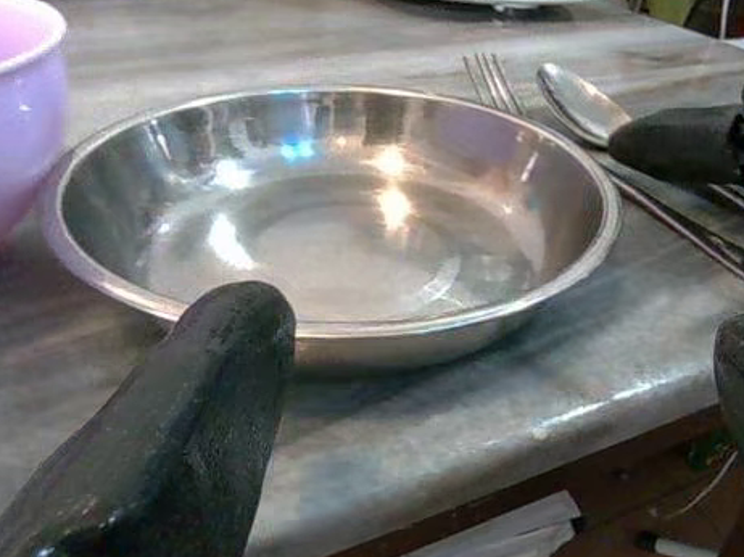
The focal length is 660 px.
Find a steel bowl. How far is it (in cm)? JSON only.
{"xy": [334, 218], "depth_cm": 22.7}
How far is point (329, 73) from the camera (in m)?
0.371
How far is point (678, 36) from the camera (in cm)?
52.6
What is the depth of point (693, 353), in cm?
18.7
